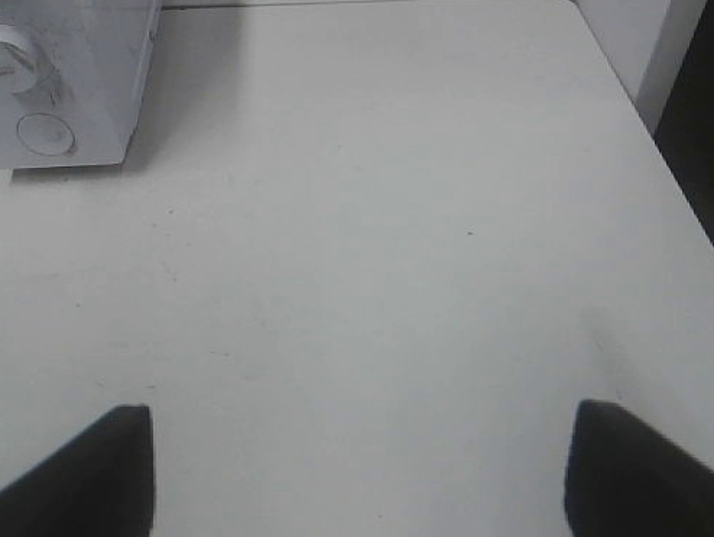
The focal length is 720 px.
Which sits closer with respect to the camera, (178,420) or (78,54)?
(178,420)

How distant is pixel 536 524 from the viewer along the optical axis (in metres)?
0.36

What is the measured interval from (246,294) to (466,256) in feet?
0.48

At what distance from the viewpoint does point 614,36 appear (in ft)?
2.03

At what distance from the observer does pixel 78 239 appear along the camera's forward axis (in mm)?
492

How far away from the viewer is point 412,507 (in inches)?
14.41

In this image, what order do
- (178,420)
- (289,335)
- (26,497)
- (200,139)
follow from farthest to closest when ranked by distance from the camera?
(200,139), (289,335), (178,420), (26,497)

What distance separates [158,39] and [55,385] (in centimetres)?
36.2

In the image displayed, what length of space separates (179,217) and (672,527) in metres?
0.45

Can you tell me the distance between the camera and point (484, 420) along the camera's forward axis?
1.307 feet

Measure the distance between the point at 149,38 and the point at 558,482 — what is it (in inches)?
18.47

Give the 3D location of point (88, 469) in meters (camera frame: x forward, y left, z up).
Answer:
(0.093, 0.034, -0.026)

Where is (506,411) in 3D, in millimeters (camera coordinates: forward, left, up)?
(402, -83, -80)

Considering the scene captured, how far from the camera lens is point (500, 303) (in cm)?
45.3

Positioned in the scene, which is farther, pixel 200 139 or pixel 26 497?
pixel 200 139

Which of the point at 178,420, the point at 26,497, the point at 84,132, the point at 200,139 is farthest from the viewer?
the point at 200,139

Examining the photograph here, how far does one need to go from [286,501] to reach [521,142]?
1.088 ft

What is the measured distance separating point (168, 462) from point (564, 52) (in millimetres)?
483

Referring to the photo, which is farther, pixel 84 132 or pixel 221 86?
pixel 221 86

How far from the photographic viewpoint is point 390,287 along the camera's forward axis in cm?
46.2

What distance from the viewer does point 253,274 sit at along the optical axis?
1.543 ft

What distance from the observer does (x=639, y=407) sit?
404mm

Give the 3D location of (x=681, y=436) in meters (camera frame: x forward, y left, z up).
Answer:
(0.392, -0.175, -0.091)
